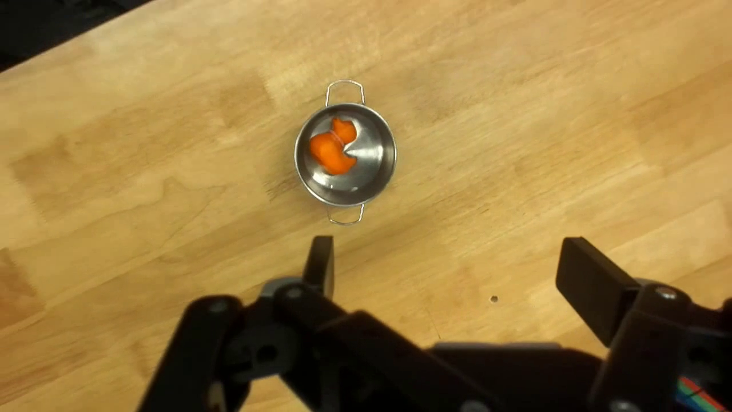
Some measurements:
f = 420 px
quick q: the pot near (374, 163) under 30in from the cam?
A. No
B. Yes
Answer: B
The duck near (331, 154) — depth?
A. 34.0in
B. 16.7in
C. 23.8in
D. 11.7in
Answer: B
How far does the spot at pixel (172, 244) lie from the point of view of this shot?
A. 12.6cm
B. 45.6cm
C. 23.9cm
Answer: B
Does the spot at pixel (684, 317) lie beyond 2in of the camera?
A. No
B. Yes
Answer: B
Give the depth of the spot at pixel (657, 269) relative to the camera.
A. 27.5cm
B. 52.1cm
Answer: B
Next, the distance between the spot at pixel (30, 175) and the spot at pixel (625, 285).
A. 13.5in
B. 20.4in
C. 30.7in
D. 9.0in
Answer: B
